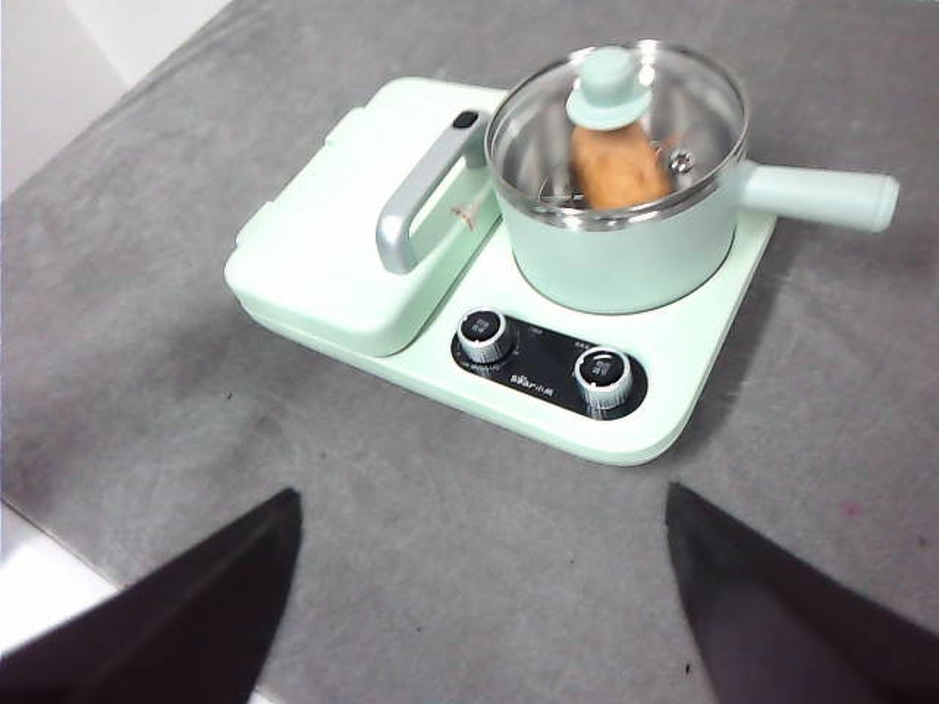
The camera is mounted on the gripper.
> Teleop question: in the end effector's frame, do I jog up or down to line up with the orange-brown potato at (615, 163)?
up
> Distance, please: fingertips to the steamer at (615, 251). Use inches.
11.1
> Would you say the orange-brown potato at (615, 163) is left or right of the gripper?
right
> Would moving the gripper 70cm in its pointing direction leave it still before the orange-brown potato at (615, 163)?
No.
